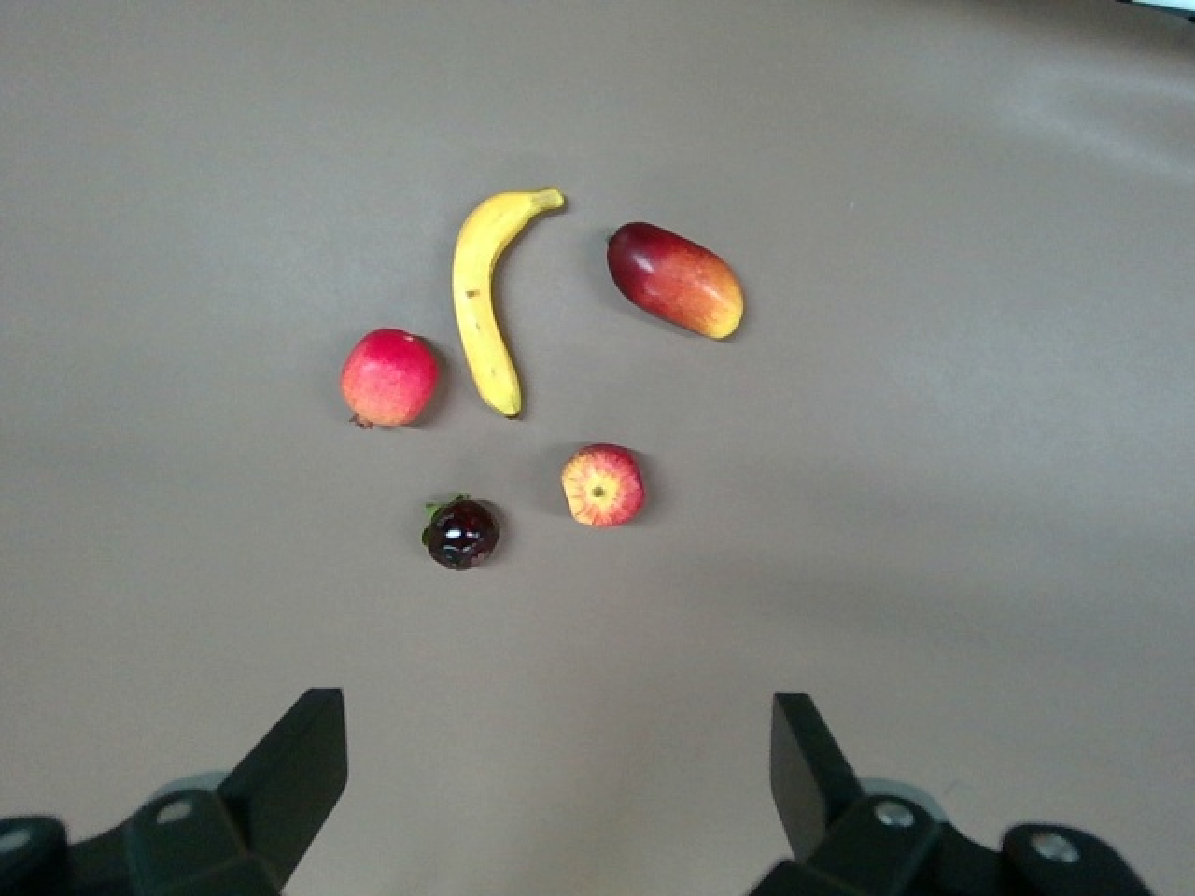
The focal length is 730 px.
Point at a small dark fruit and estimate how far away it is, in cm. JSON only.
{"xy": [462, 527], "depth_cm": 60.3}
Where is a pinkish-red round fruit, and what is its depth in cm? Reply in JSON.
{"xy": [387, 378], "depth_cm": 57.5}
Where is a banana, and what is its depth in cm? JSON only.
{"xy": [495, 223], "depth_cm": 58.6}
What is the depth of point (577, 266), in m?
0.618
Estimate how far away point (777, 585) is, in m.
0.643
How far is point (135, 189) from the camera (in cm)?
62.5
